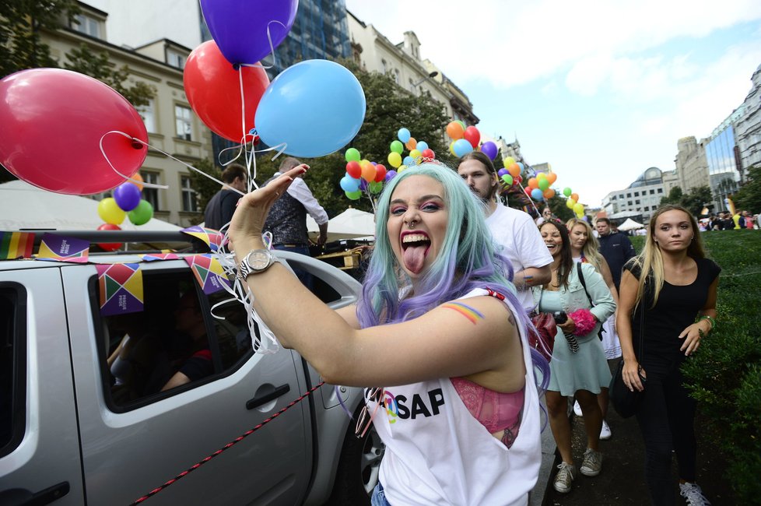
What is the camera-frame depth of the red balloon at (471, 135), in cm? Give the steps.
Edge pixels: (474, 125), (474, 148)
Physical size parallel to the image plane ≈ 35.1 cm
Apparent size = 148 - 125 = 23 px
Focal length ≈ 410 px
Distance = focal length * physical size / apparent size = 410 * 35.1 / 23 = 625.7 cm
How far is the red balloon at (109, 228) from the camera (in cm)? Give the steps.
Edge pixels: (109, 223), (109, 251)
Physical size parallel to the image plane ≈ 24.5 cm
Apparent size = 251 - 223 = 28 px
Distance = focal length * physical size / apparent size = 410 * 24.5 / 28 = 358.8 cm
